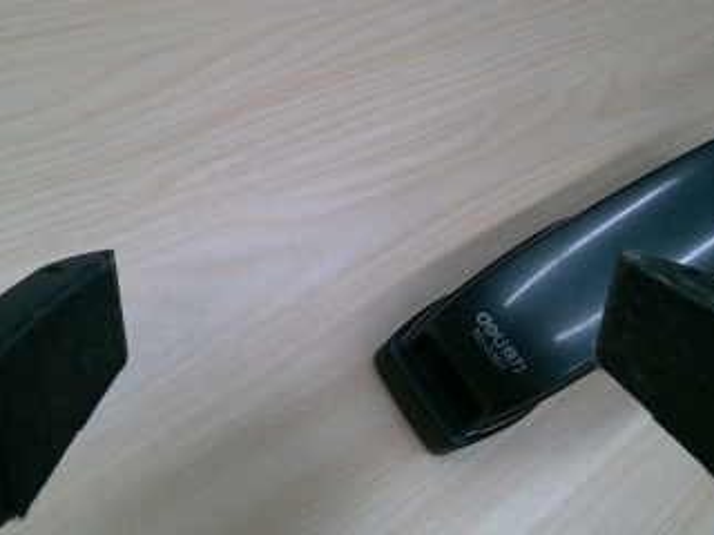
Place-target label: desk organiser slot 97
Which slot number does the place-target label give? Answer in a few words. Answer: Slot 97
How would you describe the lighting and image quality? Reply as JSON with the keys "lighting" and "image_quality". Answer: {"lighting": "dim indoor light with shiny reflections", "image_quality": "slightly soft and grainy"}
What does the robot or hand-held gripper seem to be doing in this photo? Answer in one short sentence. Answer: The gripper seems to be reaching toward an object on a table, perhaps to pick it up.
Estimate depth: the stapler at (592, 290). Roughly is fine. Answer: It's roughly 7 inches from the lens.
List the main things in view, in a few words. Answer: Dark stapler, wood-grain surface, two black gripper fingers
